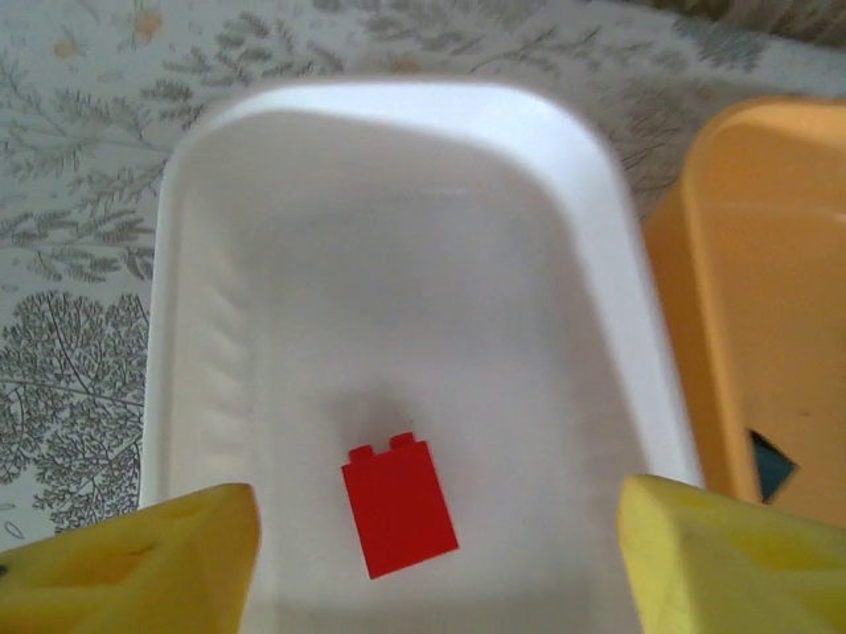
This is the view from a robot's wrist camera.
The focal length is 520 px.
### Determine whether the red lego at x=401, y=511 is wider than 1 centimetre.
Yes

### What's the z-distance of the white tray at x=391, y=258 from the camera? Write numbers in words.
Twenty-four centimetres

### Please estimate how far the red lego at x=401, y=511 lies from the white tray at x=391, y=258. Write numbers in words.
Eleven centimetres

